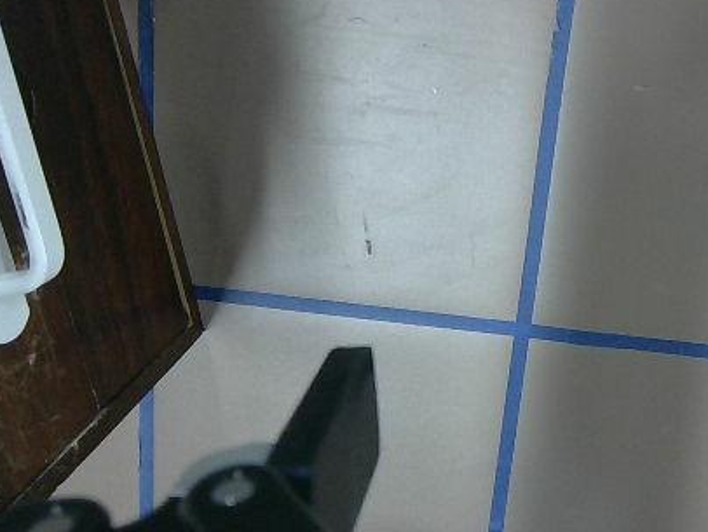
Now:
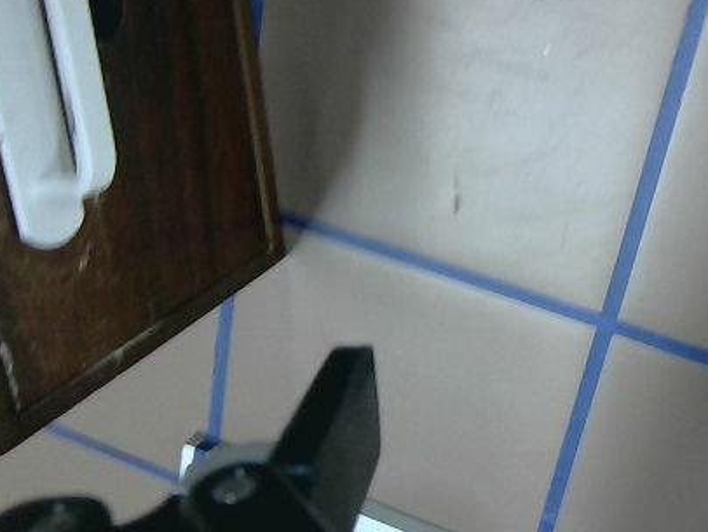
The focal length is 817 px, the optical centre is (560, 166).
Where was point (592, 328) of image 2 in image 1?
[509, 338]
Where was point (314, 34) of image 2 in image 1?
[207, 108]
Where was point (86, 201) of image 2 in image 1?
[28, 297]
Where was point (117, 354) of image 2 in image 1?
[74, 446]
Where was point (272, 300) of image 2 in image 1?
[192, 376]
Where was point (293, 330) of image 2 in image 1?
[218, 402]
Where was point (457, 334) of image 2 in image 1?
[385, 369]
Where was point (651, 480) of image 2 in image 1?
[585, 464]
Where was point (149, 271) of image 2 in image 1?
[89, 357]
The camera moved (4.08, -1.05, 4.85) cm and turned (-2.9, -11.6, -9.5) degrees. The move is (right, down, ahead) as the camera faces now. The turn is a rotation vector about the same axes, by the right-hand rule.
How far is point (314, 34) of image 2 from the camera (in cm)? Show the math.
Same point in image 1: (207, 108)
Lens distortion: small
Without the rotation = (207, 108) rotated by (2.9, 11.6, 9.5) degrees = (404, 30)
Parallax in x = 404 - 314 = 90 px
Pixels from centre = 404 - 560 = -156 px
Depth = (focal length * move right - pixels from centre * move ahead) / parallax = (817 * 4.08 - (-156) * 4.85) / 90 = (3333.36 - (-756.6)) / 90 = 4089.96 / 90 = 45.4 cm
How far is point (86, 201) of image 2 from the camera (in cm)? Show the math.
Same point in image 1: (28, 297)
Lens distortion: small
Without the rotation = (28, 297) rotated by (2.9, 11.6, 9.5) degrees = (231, 177)
Parallax in x = 231 - 86 = 145 px
Pixels from centre = 231 - 560 = -329 px
Depth = (focal length * move right - pixels from centre * move ahead) / parallax = (817 * 4.08 - (-329) * 4.85) / 145 = (3333.36 - (-1595.65)) / 145 = 4929.01 / 145 = 34.0 cm
